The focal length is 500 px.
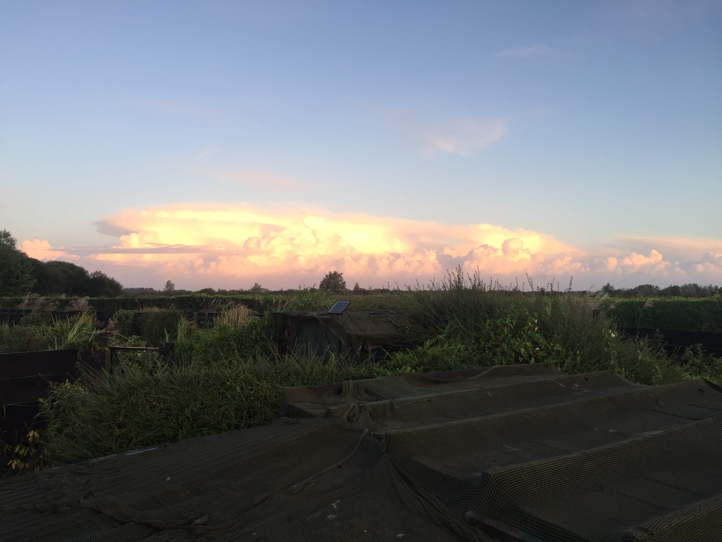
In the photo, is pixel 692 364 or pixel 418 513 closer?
pixel 418 513

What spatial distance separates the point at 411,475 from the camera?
2258 millimetres

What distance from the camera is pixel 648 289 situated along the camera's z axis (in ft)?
99.1

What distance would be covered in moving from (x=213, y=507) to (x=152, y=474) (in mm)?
671

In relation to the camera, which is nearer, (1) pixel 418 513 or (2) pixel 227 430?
(1) pixel 418 513

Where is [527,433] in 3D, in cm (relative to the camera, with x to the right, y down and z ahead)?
(91, 89, 275)

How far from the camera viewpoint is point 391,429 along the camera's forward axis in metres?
2.88

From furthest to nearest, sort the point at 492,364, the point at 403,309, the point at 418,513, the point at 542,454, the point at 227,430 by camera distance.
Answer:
1. the point at 403,309
2. the point at 492,364
3. the point at 227,430
4. the point at 542,454
5. the point at 418,513

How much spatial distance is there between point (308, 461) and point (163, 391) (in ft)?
8.13

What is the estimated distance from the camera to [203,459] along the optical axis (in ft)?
9.21

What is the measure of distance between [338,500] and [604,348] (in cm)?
569

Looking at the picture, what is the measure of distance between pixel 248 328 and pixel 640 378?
21.3ft

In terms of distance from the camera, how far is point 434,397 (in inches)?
136

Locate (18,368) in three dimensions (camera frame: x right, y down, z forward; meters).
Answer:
(-4.49, 1.28, 6.61)

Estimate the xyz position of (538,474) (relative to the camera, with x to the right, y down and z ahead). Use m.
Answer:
(0.68, 0.78, 1.93)

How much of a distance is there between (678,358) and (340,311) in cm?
624

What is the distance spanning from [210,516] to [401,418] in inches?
53.9

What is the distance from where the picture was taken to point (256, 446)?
278cm

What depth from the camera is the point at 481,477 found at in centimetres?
202

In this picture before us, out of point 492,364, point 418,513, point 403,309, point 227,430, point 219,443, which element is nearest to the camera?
point 418,513

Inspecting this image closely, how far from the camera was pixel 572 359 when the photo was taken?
645 centimetres

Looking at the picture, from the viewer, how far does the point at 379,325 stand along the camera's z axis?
747 centimetres

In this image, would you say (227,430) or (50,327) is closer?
(227,430)
